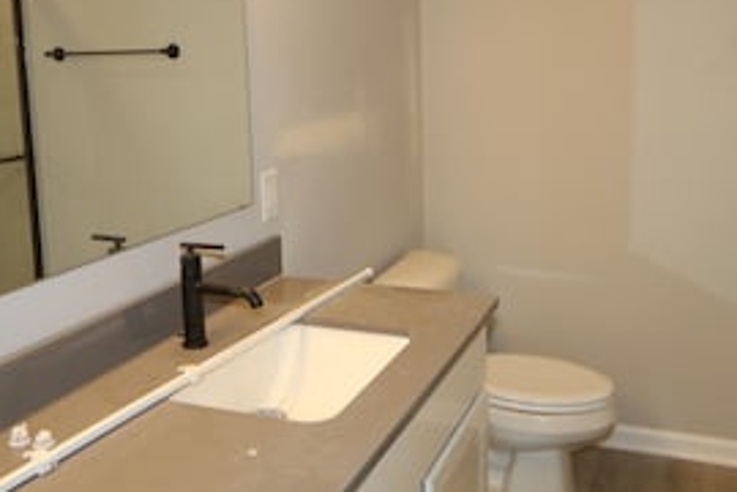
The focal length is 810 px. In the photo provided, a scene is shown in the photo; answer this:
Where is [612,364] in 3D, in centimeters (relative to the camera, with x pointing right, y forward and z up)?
(86, 287, -40)

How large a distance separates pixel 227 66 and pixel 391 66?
925 millimetres

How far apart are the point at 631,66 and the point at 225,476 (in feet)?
6.69

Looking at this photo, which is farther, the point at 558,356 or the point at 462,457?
the point at 558,356

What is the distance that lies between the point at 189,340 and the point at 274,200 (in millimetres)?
526

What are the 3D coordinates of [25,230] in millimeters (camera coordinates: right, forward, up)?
(-567, 1369, 30)

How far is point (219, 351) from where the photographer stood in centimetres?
152

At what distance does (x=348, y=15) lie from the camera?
2.27 meters

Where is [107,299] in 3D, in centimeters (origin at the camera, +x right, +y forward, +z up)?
(-47, 151, -9)

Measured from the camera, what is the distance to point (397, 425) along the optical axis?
4.06 ft

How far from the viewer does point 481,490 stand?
71.3 inches

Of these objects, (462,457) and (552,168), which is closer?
(462,457)

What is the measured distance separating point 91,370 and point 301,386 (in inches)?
16.7

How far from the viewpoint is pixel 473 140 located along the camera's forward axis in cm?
287

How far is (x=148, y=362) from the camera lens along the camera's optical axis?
1.48m

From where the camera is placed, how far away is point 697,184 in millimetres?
2617

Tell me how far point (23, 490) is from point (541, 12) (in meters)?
2.19

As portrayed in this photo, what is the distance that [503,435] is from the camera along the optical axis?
2.41 metres

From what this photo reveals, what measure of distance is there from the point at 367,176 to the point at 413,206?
47 cm

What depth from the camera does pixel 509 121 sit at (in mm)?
2809
